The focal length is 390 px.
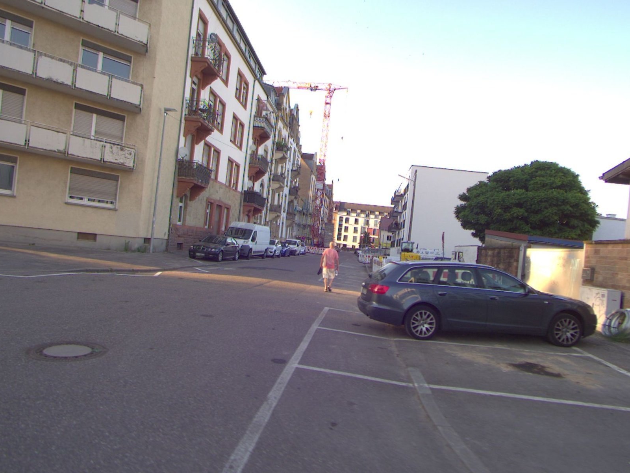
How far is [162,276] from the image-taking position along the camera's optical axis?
1232cm

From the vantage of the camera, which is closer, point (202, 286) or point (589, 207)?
point (202, 286)

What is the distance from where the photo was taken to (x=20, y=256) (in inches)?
513

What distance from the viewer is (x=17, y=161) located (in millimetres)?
16943

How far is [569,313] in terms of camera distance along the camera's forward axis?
7.56m

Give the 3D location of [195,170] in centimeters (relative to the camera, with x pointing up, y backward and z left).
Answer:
(370, -2326, 706)

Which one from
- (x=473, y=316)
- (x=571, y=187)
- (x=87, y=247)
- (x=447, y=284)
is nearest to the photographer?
(x=473, y=316)

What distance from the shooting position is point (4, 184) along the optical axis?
66.3 feet

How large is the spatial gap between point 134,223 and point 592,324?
19.2 metres

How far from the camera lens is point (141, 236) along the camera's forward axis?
793 inches

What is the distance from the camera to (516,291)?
768cm

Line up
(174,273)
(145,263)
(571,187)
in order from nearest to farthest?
1. (174,273)
2. (145,263)
3. (571,187)

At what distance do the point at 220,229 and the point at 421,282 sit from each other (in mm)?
25648

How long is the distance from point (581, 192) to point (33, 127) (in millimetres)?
25511

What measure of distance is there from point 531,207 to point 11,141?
2328cm

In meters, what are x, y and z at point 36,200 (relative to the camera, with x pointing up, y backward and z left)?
(1.49, -17.40, 12.15)

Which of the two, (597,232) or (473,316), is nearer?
(473,316)

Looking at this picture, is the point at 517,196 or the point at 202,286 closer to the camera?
the point at 202,286

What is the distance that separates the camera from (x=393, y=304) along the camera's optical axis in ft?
23.6

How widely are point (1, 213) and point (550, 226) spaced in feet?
83.4

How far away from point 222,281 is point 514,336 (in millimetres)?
8555

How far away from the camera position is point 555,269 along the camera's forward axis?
41.5 ft

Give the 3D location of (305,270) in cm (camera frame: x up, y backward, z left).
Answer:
(-182, -2142, 51)
